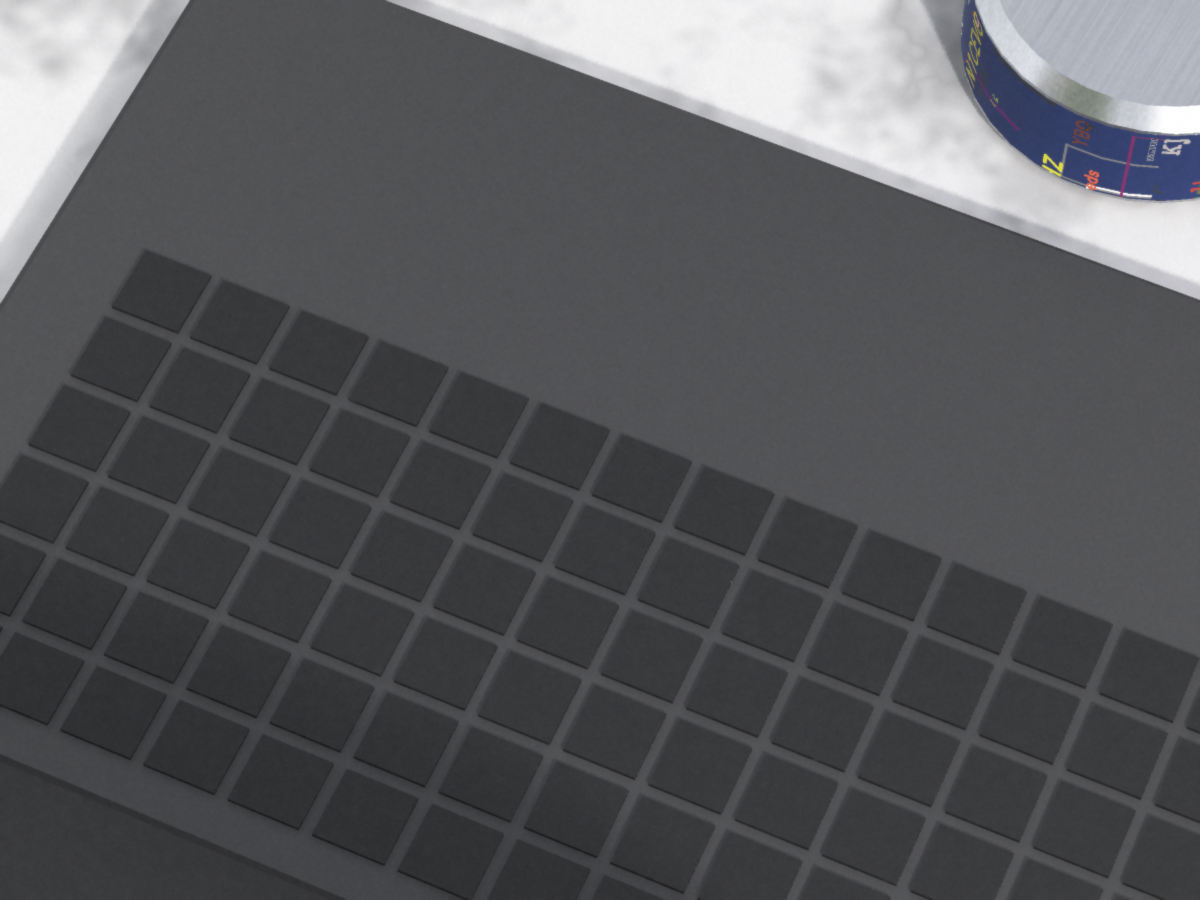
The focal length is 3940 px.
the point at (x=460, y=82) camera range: 885 mm
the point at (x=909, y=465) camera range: 835 mm
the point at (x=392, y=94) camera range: 883 mm
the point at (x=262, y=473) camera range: 831 mm
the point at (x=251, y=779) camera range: 795 mm
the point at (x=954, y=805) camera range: 793 mm
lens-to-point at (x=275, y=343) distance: 849 mm
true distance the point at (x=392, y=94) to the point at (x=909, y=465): 148 mm
